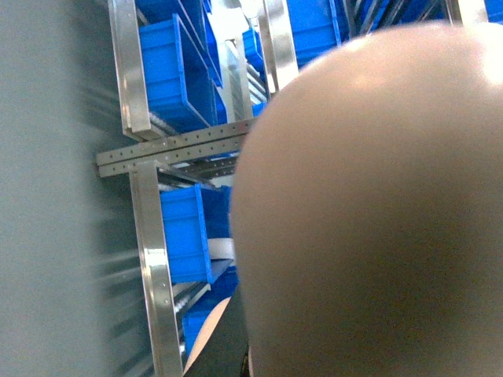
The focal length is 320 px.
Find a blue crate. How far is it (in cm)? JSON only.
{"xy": [196, 210], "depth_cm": 109.3}
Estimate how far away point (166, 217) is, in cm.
111.0
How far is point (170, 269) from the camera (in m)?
1.097
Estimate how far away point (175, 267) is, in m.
1.095
